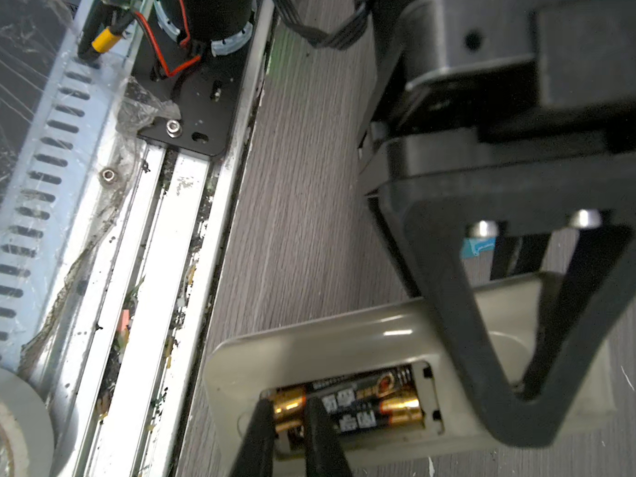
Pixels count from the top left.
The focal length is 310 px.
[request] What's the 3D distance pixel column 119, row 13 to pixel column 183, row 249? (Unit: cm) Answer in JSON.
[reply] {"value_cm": 15.0}
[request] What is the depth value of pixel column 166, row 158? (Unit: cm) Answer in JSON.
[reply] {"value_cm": 20.8}
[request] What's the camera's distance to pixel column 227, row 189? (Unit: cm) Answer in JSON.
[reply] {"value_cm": 21.7}
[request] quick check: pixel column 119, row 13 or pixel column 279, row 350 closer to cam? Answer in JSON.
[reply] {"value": "pixel column 279, row 350"}
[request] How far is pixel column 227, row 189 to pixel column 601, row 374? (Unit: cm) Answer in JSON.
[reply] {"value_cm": 20.2}
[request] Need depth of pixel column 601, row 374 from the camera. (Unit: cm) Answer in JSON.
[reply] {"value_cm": 10.2}
